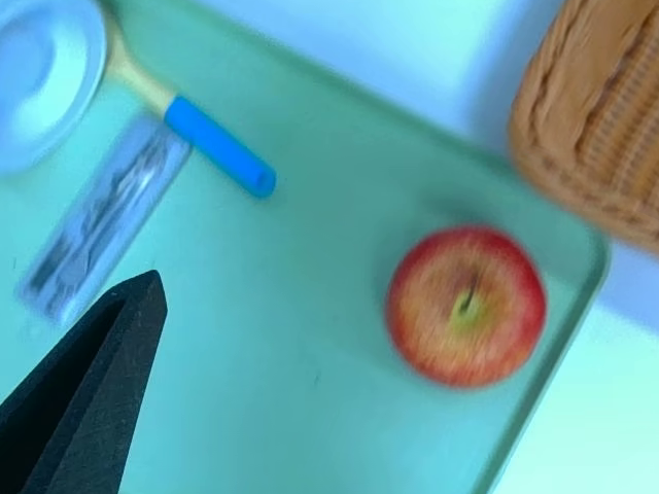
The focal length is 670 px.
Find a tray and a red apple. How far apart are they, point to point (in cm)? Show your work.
Tray: at (315, 468), depth ≈ 35.6 cm
Red apple: at (465, 298), depth ≈ 29.6 cm
Offset in the image plane ≈ 11.3 cm
Depth offset = 35.6 − 29.6 = 6.0 cm
Straight-line distance = √(offset in the image plane² + depth offset²) = √(11.3² + 6.0²) = 12.8 cm
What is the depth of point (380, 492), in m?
0.35
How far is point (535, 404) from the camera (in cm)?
35.6
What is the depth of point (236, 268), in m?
0.37
